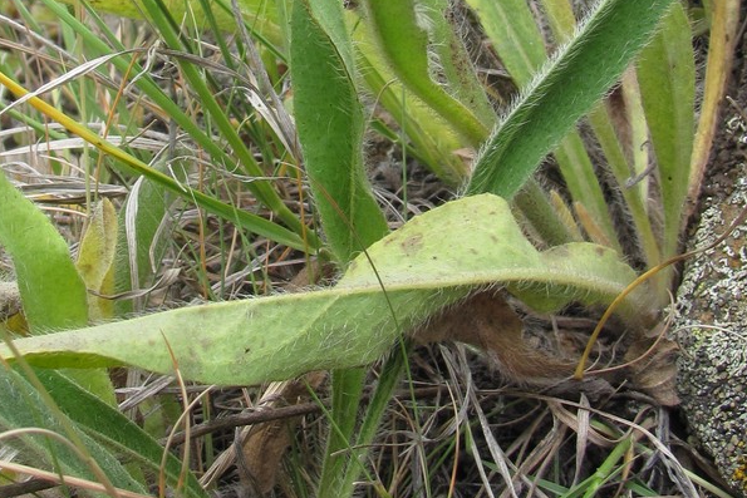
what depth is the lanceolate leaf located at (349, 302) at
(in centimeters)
32.6 centimeters
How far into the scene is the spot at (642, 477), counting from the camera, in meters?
0.365 meters
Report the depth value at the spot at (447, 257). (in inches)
13.0 inches
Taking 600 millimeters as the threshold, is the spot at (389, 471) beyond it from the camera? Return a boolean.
false
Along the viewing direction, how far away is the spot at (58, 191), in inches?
16.4 inches
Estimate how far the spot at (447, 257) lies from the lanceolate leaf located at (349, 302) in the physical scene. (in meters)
0.021 meters
